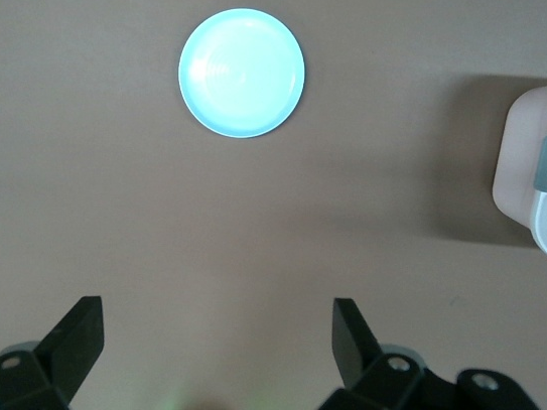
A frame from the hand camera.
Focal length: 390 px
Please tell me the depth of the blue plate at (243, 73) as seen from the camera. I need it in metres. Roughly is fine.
0.58 metres

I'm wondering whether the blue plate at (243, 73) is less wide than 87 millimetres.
No

